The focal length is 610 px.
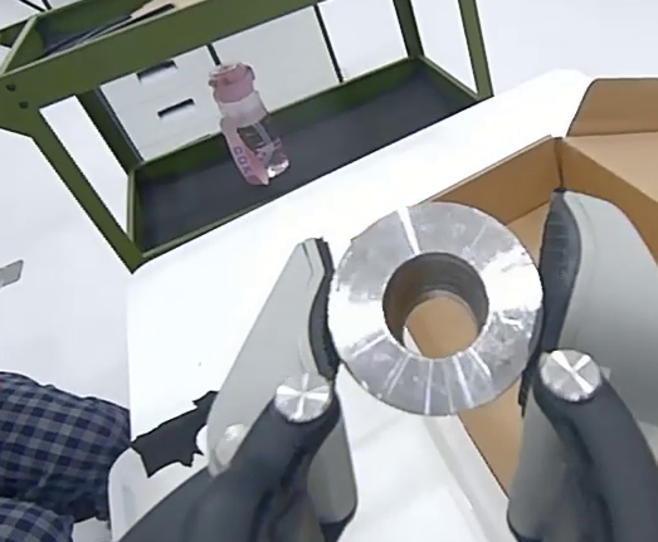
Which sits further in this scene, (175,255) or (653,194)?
(175,255)

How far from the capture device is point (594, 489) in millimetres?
72

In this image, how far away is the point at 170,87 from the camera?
2.01 meters

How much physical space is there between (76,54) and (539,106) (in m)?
0.57

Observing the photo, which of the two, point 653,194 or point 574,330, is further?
point 653,194

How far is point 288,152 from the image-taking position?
1220 mm

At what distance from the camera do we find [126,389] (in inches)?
59.21

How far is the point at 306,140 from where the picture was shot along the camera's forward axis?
123.6 centimetres

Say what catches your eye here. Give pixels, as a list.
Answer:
- metal ring (437, 323)

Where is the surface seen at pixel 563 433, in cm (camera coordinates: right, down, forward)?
(3.2, 2.3, 8.1)

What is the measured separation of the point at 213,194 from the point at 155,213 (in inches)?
4.33

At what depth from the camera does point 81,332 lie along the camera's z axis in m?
1.73

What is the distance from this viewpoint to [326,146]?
1.19 m

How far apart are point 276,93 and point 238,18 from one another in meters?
1.28

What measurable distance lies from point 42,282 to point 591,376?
82.93 inches

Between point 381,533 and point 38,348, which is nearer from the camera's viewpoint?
point 381,533

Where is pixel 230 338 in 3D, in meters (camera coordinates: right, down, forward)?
(-0.092, 0.062, 0.588)

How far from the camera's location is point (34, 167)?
8.868 ft
